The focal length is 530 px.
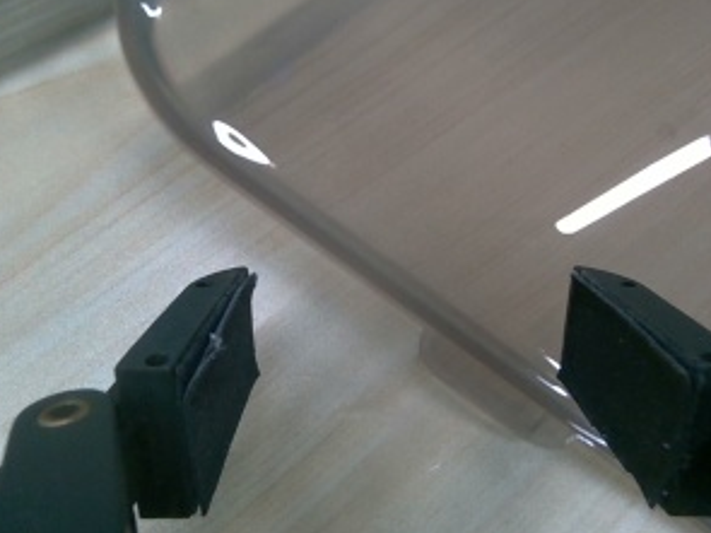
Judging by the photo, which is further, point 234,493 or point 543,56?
point 543,56

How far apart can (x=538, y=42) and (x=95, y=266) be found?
0.144m

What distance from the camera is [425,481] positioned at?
12.4cm

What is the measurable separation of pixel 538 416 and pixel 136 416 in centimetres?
10.1

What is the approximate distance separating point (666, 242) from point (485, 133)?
0.202 ft

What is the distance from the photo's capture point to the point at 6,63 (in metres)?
0.135

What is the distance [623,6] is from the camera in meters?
0.172

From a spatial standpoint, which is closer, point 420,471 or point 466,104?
point 420,471

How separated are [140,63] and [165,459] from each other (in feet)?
0.370

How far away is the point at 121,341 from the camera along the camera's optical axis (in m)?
0.122

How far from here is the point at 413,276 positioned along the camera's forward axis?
0.137m

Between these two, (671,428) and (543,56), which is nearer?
(671,428)

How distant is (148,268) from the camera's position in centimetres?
12.7

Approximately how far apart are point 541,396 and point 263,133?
0.100 meters

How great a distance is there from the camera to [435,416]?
128mm

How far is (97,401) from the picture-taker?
6.7cm

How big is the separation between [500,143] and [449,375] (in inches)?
2.69

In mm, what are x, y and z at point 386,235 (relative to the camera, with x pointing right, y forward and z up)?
(8, 139, 8)

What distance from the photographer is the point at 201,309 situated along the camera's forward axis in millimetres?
81

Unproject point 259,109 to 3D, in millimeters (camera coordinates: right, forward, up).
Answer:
(-26, 143, 43)

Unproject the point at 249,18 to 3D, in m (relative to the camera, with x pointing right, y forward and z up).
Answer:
(-0.030, 0.150, 0.071)

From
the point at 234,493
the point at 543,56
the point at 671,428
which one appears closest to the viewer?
the point at 671,428

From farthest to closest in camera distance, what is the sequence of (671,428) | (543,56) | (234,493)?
(543,56) > (234,493) > (671,428)
